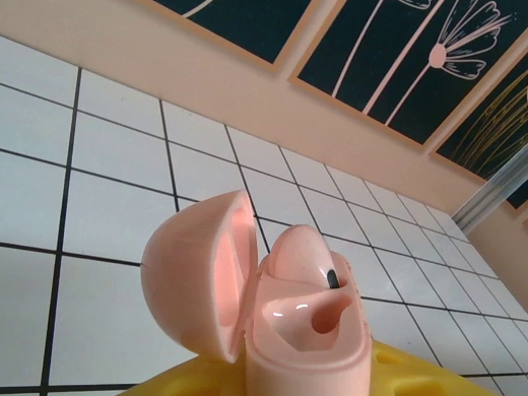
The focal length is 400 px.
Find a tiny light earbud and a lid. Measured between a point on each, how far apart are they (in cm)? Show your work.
Tiny light earbud: pixel (301, 257), depth: about 8.3 cm
Lid: pixel (199, 259), depth: about 6.7 cm
Offset across the image: about 1.7 cm
Depth offset = 8.3 - 6.7 = 1.6 cm
Straight-line distance = sqrt(offset across the image^2 + depth offset^2) = sqrt(1.7^2 + 1.6^2) = 2.3 cm
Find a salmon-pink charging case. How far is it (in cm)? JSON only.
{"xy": [297, 310], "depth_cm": 7.6}
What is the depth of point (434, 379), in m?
0.070
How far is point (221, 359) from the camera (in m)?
0.070
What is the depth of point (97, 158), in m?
0.383
